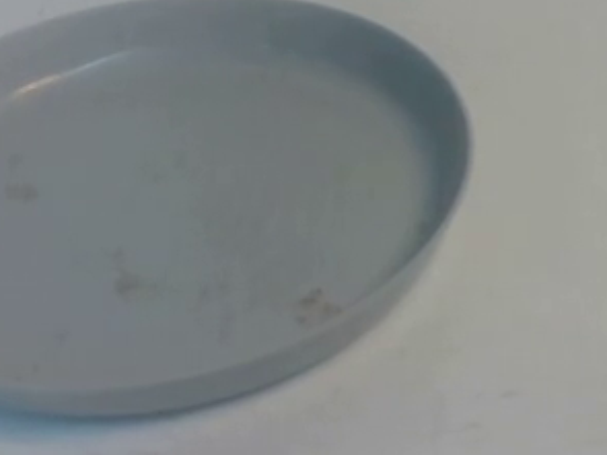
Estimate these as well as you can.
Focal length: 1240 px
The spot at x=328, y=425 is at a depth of 319 mm.
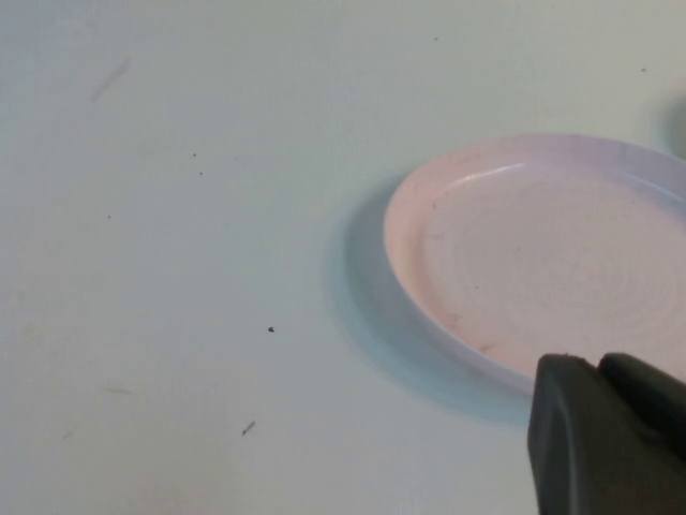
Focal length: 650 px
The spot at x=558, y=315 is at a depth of 289 mm.
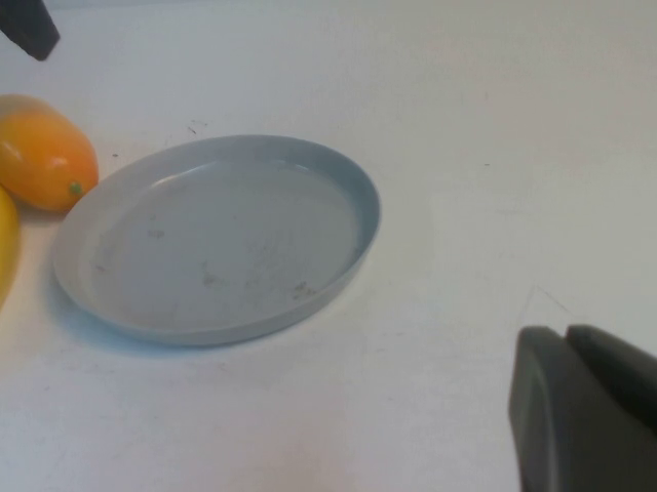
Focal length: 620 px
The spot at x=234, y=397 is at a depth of 301 mm.
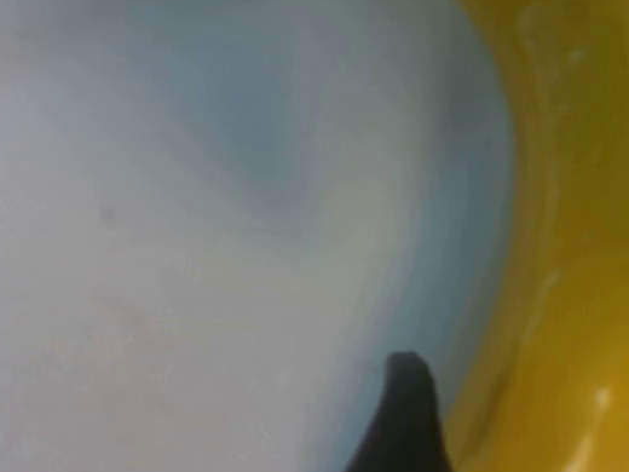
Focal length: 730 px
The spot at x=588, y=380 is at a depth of 144 mm.
